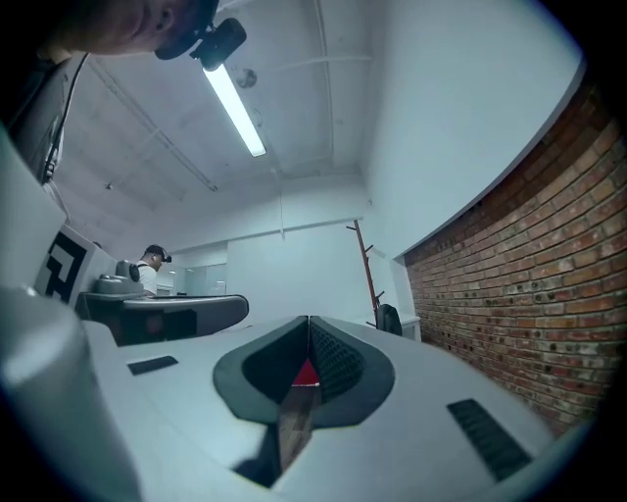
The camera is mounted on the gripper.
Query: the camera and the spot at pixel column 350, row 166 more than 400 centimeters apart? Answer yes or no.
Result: no
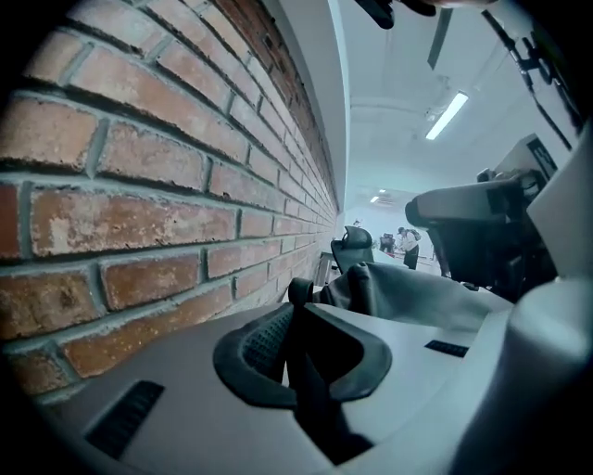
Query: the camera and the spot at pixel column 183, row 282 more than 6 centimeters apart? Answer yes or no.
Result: yes
